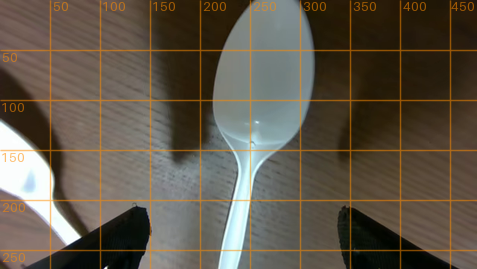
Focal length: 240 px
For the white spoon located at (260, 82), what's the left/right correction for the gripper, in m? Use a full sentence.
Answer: The lateral shift required before the jaws line up with the white spoon located at (260, 82) is 0.009 m right.
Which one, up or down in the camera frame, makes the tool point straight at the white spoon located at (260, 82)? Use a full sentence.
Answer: From the wrist cam's viewpoint, getting the tool on the white spoon located at (260, 82) means going up.
